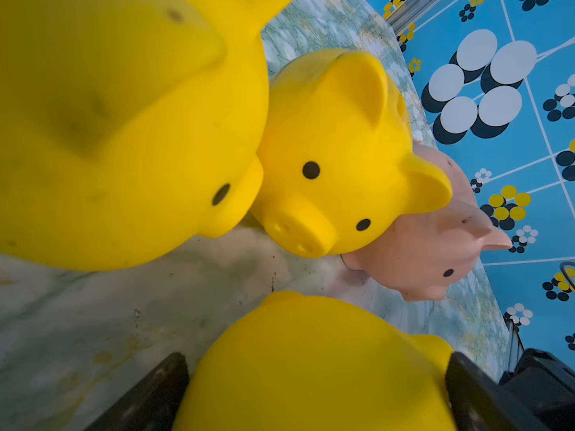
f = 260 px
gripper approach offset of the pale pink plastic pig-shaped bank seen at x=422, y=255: 0.087 m.
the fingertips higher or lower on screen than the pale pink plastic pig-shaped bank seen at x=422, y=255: Lower.
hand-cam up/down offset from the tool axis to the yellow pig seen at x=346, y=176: 0.049 m up.
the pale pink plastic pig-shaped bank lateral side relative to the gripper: Right.
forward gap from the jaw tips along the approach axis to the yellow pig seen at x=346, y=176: 0.055 m.
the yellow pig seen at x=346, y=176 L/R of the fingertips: Right.
